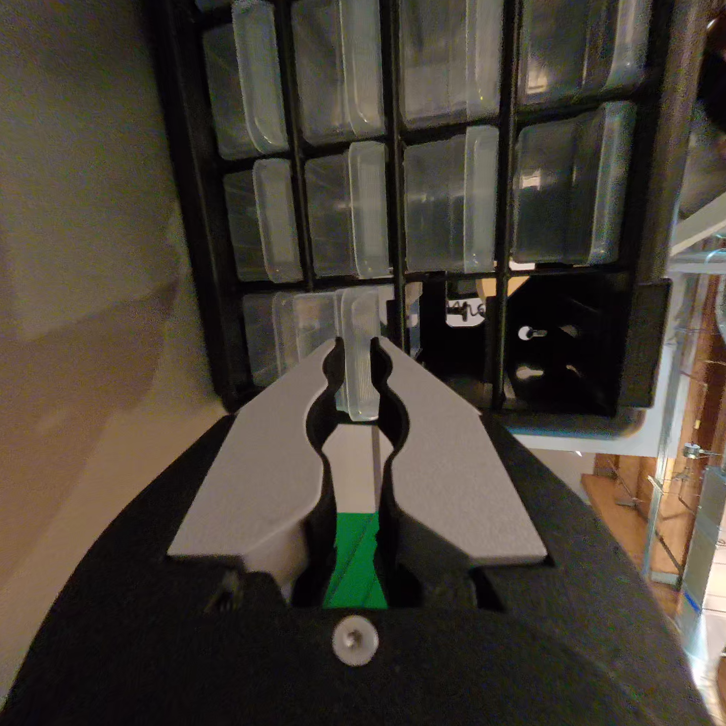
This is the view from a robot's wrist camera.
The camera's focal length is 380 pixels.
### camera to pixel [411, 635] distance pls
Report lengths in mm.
48

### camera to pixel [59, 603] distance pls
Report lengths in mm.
54

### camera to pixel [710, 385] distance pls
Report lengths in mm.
3854

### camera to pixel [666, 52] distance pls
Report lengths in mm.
131

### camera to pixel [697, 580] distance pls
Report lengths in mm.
3136

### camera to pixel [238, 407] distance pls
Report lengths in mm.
212

